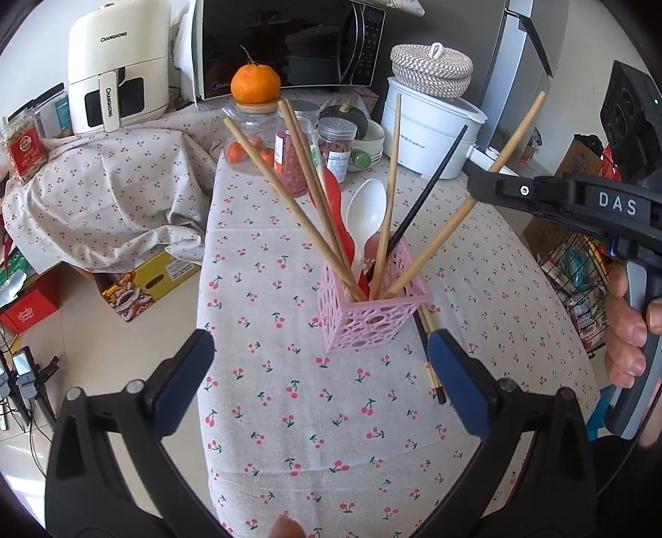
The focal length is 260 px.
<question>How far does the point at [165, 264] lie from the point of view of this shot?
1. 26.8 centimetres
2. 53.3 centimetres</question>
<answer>2</answer>
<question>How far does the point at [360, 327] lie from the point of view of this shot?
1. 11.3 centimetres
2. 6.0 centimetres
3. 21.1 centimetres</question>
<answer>3</answer>
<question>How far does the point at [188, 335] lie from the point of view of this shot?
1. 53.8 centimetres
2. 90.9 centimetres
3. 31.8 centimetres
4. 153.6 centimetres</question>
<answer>1</answer>
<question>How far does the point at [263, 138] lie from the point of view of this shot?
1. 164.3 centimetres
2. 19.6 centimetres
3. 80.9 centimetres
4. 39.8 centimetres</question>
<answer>4</answer>
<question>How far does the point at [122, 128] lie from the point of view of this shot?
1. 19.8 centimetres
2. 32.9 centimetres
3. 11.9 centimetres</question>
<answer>2</answer>
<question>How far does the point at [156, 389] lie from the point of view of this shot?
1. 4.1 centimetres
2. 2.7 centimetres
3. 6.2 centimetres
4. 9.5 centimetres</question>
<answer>3</answer>
